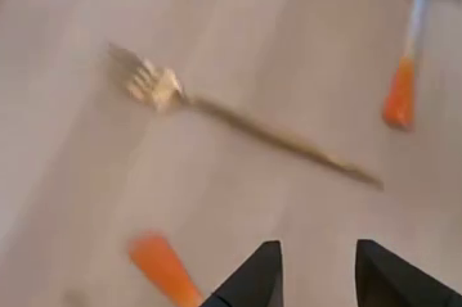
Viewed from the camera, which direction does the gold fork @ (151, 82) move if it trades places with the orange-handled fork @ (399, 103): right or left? Right.
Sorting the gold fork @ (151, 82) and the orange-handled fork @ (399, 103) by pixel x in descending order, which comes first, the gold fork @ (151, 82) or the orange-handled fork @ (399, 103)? The orange-handled fork.
